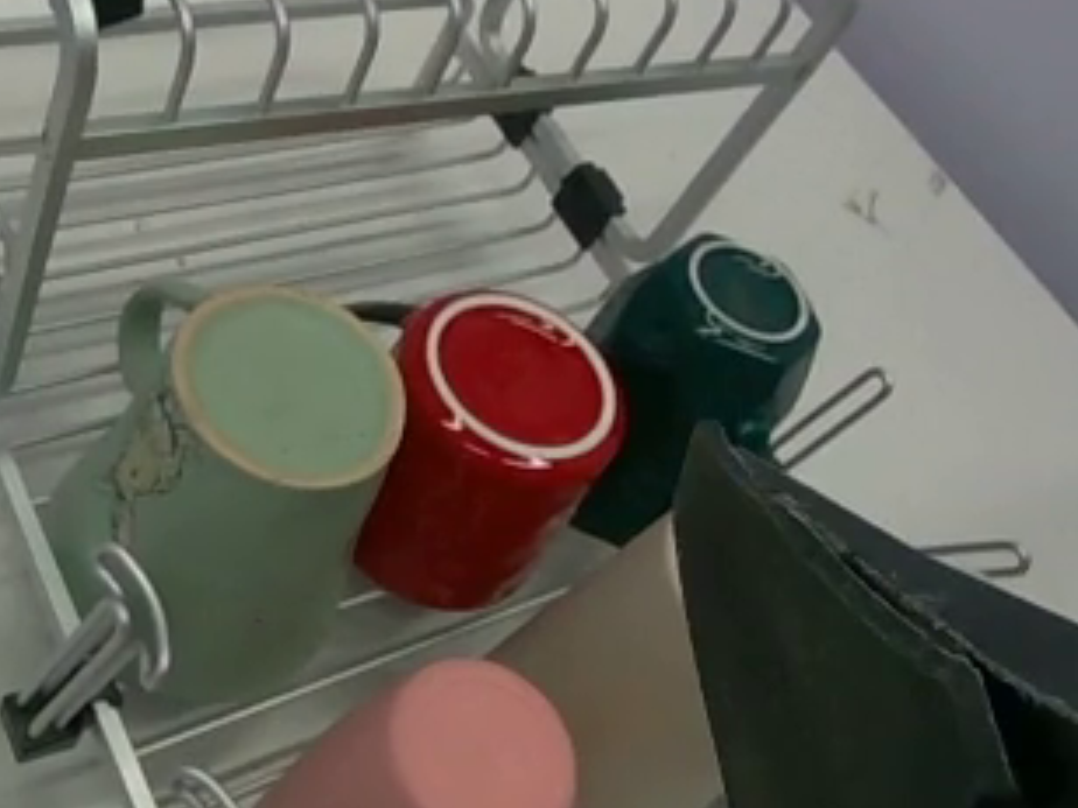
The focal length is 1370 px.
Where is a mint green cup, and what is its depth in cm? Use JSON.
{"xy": [246, 449], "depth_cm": 38.2}
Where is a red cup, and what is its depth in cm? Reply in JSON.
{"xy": [512, 397], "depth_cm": 45.8}
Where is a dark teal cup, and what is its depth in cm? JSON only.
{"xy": [708, 341], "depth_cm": 47.2}
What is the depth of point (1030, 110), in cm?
89.0
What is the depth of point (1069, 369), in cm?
79.9
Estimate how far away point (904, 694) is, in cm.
9.5
